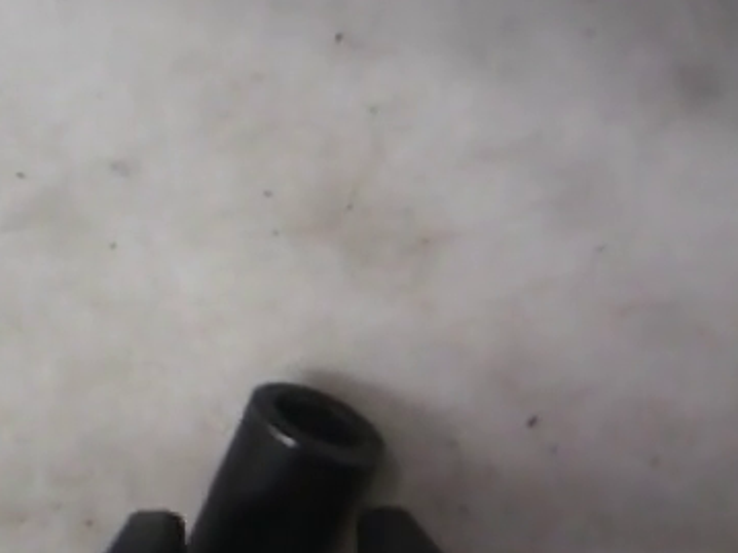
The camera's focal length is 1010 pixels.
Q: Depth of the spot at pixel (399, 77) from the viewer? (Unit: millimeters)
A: 123
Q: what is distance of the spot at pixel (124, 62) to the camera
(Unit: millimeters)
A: 129
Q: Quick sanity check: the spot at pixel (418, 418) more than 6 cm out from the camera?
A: Yes.
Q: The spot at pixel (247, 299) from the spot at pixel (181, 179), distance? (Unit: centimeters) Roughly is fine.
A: 2
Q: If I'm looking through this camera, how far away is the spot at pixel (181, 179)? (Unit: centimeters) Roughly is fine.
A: 13
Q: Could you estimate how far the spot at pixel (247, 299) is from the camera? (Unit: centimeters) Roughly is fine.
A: 13
